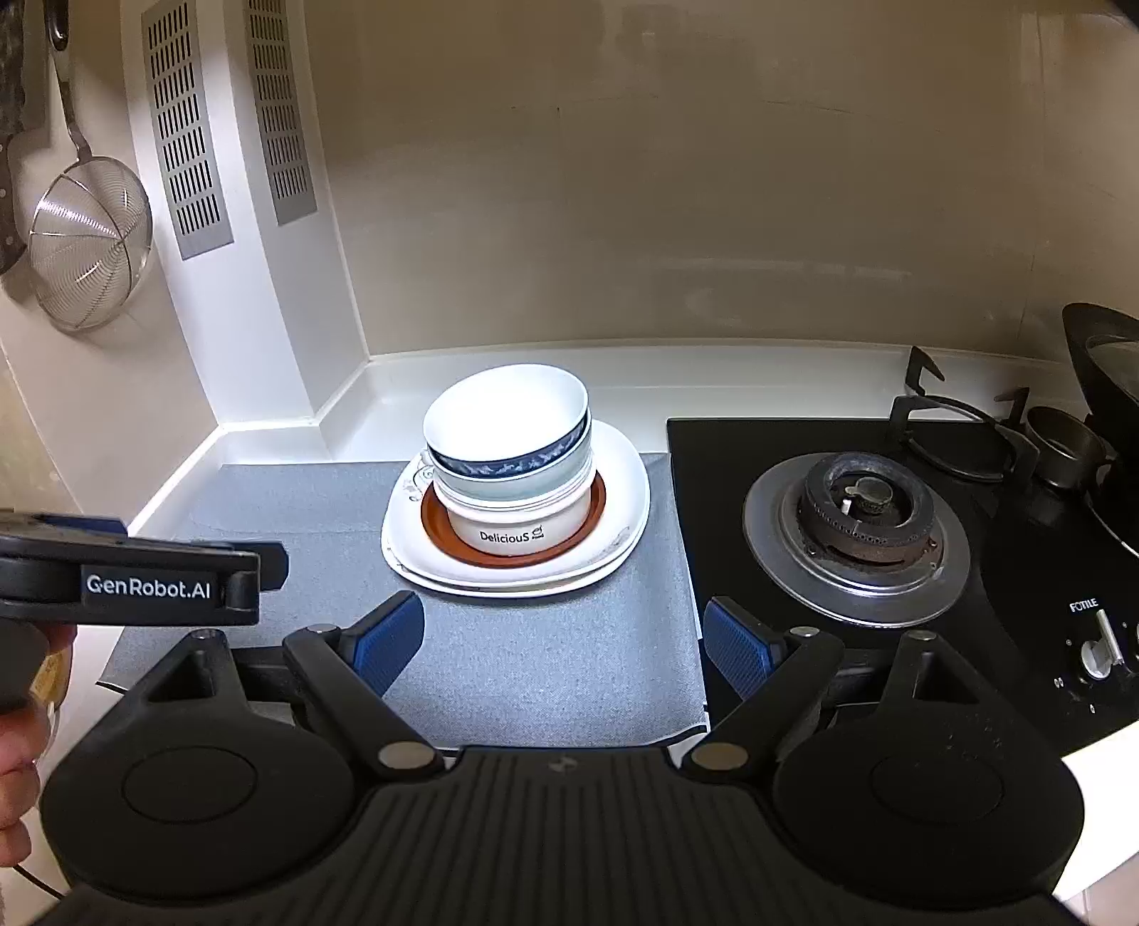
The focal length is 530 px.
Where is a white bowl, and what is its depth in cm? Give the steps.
Pixel: (504, 422)
Edges: (423, 432), (588, 411)
Size in the image = √((588 - 423)² + (432 - 411)²) = 166 px
Actual size ≈ 11.6 cm
Distance = focal length · actual size / size in the image = 530 · 11.6 / 166 = 37.0 cm
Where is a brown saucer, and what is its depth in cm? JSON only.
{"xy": [436, 526], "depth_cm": 41.1}
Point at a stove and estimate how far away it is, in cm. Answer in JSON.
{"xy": [856, 528], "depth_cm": 33.5}
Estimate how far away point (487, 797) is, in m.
0.05
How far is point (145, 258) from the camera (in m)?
0.35
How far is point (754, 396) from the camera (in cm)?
57.0
